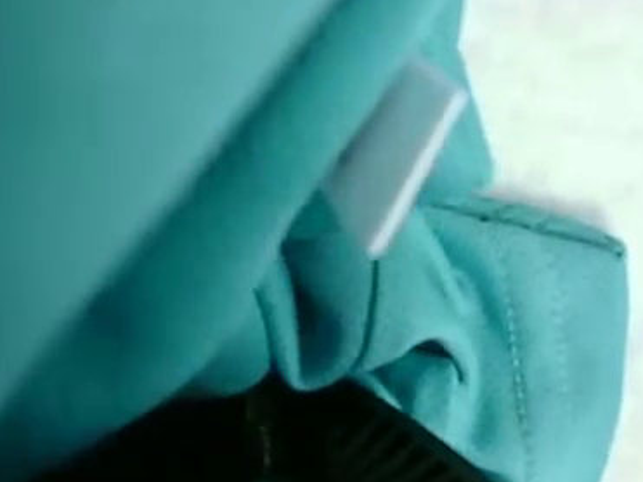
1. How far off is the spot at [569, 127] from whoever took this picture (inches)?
3.4 in
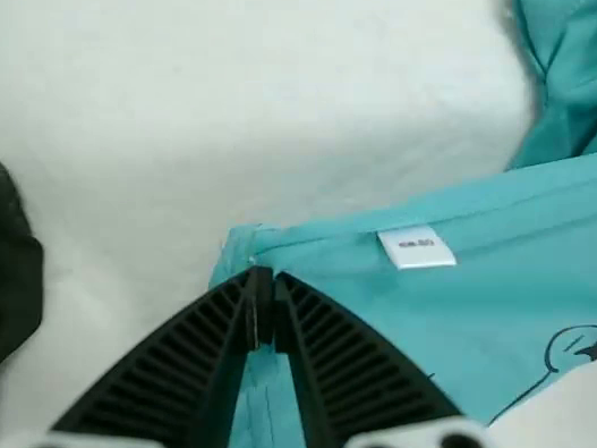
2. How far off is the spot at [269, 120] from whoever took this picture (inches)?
8.1 in
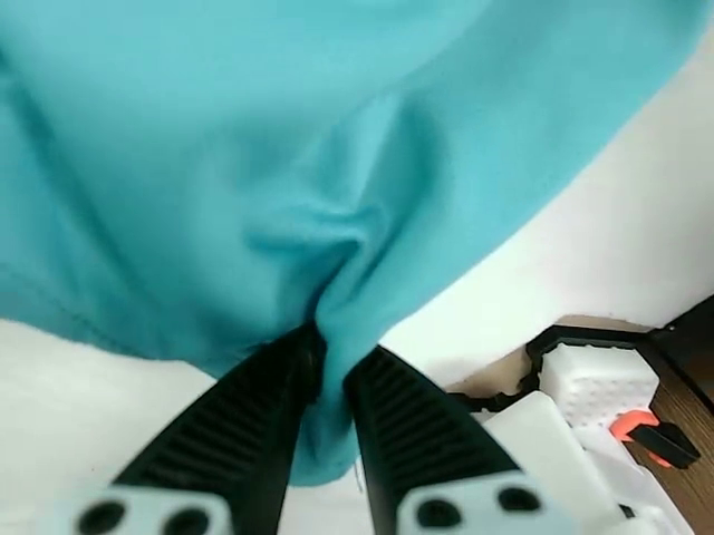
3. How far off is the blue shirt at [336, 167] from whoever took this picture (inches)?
5.0 in
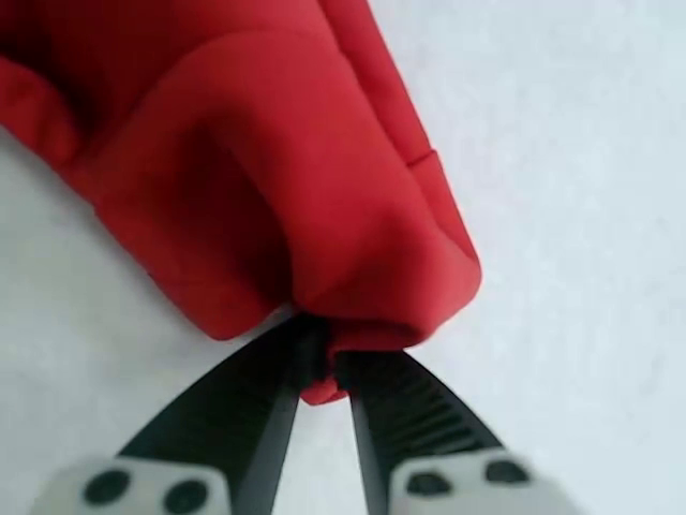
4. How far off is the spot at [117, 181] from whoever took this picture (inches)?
4.0 in
